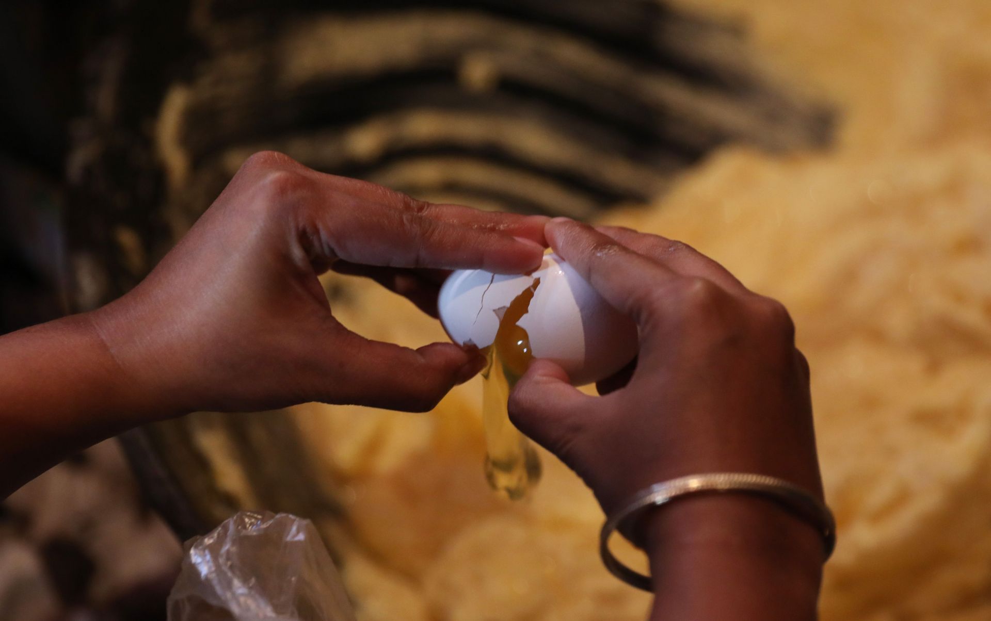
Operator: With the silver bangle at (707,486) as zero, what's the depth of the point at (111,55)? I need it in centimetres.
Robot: The point at (111,55) is 19.5 cm farther back.
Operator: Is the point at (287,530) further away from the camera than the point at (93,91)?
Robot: No
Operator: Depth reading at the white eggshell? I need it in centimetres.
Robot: It's 31.6 cm away.
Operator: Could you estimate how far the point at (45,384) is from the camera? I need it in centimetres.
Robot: It's 30.0 cm away.
